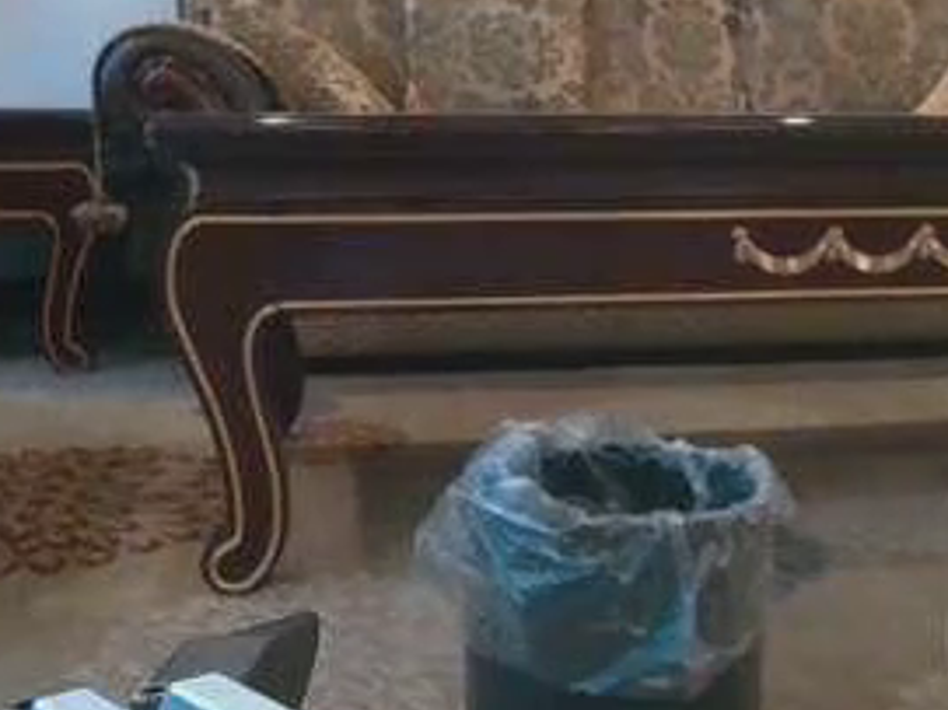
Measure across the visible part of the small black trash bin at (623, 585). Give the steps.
True size ≈ 22.3 cm
Endpoints: (449, 585), (771, 585)
Size in pixels = 771 - 449 = 322 px
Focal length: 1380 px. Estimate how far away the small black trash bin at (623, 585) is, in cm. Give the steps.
Distance from the camera = focal length × true size / size in pixels = 1380 × 22.3 / 322 = 95.6 cm
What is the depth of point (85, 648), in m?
1.356
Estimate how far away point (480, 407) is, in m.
2.425
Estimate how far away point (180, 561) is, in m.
1.617
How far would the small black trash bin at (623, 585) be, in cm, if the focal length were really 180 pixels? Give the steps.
Distance from the camera = focal length × true size / size in pixels = 180 × 22.3 / 322 = 12.5 cm
